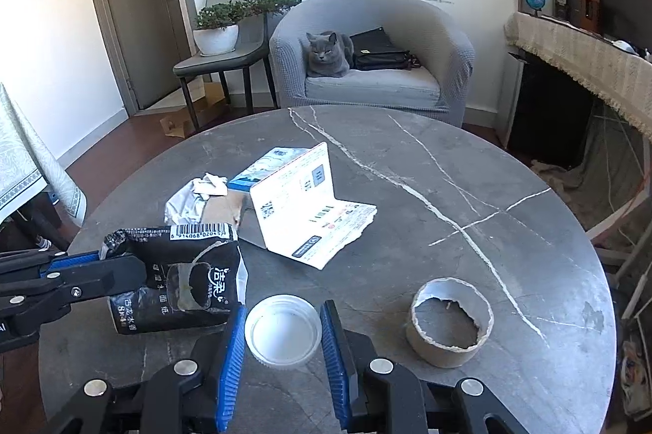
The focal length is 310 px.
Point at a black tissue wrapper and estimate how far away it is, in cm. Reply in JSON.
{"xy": [179, 282], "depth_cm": 15.5}
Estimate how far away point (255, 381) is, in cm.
14.9
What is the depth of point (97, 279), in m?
0.121
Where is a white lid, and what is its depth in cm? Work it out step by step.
Location: (282, 331)
Opposite edges: (283, 294), (283, 368)
Size in the image = 368 - 294 = 74 px
Physical size ≈ 3.1 cm
Depth = focal length × physical size / size in the image = 310 × 3.1 / 74 = 13.0 cm
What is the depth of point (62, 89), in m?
1.544
